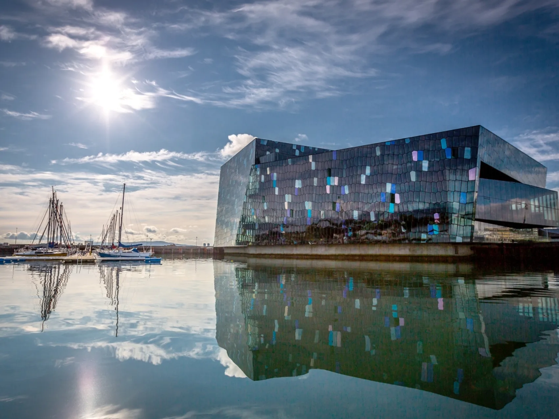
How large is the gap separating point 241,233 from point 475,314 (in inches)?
2389

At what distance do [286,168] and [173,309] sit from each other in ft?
166

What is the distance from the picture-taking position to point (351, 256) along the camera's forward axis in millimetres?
48562

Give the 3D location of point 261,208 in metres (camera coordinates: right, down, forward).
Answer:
(-2.94, -0.22, 63.69)

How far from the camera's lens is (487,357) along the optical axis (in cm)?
569

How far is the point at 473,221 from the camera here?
40.1 metres

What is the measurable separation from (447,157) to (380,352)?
132ft

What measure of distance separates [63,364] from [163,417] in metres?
2.40

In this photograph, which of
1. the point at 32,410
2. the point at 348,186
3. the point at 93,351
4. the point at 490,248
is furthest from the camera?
the point at 348,186

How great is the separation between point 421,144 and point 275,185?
24492mm

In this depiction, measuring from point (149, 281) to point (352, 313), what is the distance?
40.8 ft

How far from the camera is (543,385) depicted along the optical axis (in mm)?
4598

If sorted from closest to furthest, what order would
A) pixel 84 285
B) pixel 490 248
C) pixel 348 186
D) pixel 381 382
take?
pixel 381 382 → pixel 84 285 → pixel 490 248 → pixel 348 186

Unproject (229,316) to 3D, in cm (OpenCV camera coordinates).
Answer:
(-115, 248, 899)

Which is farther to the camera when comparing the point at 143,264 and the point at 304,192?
the point at 304,192

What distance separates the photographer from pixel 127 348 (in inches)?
247

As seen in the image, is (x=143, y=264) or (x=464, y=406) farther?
(x=143, y=264)

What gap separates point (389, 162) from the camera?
153ft

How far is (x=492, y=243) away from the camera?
3997 centimetres

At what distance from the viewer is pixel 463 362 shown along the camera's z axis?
547cm

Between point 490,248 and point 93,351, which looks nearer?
point 93,351

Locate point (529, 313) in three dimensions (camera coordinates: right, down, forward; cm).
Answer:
(594, 248, 923)

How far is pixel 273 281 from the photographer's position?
18234 mm
